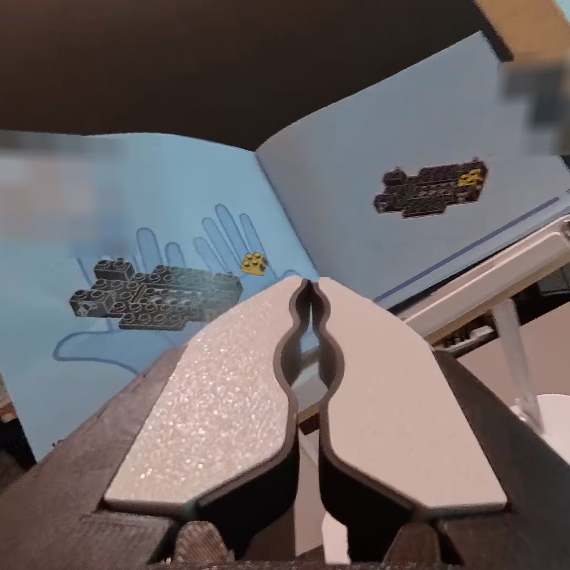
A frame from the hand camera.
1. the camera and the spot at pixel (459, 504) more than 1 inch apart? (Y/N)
Y
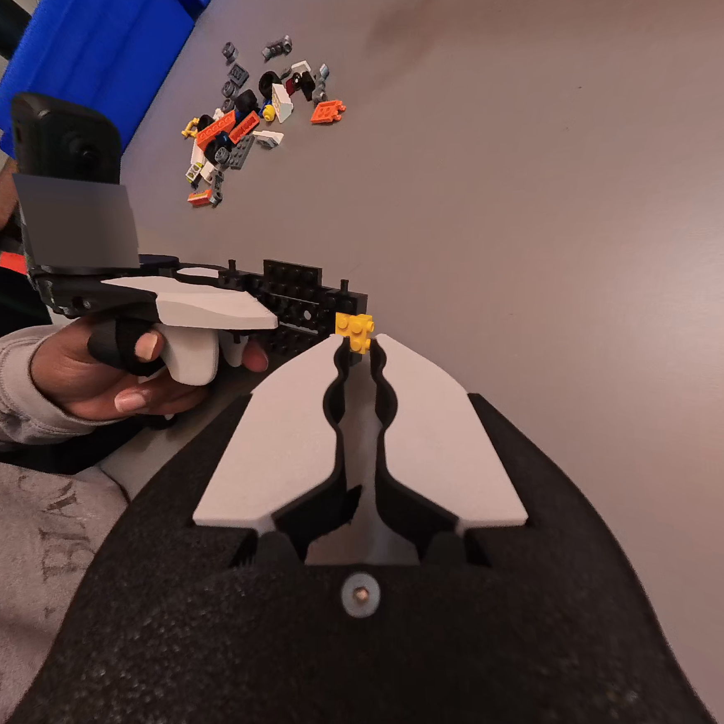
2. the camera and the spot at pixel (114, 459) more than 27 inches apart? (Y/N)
N
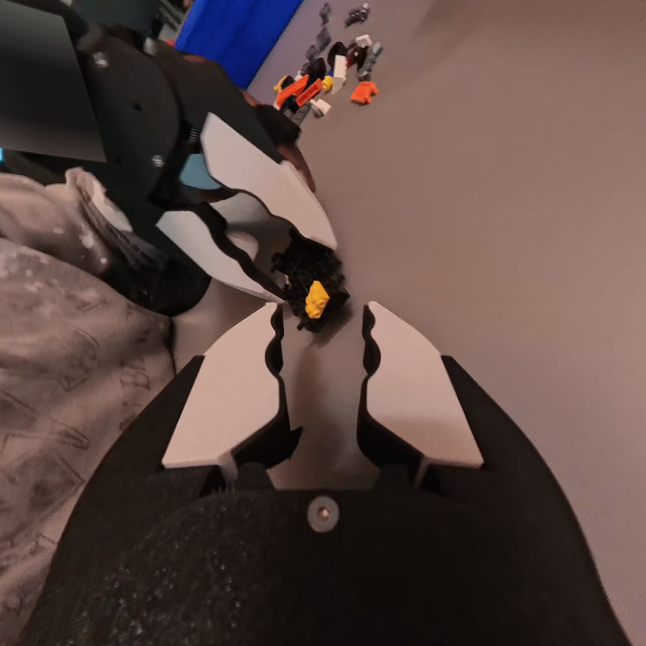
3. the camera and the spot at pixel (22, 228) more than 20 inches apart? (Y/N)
N
